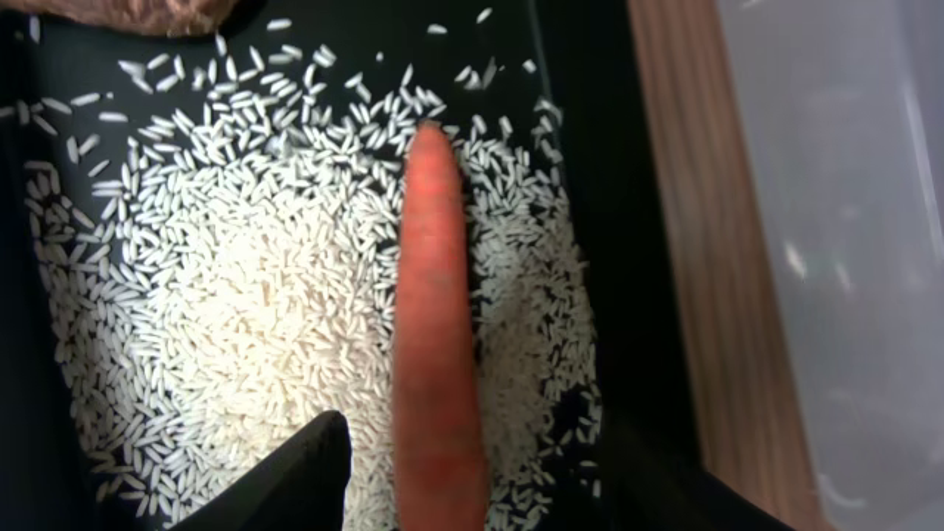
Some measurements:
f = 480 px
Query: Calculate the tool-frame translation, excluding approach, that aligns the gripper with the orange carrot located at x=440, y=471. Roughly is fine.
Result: It's 1 centimetre left and 4 centimetres down in the gripper's frame.
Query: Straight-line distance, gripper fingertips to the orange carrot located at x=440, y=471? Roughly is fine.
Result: Something like 5 centimetres.
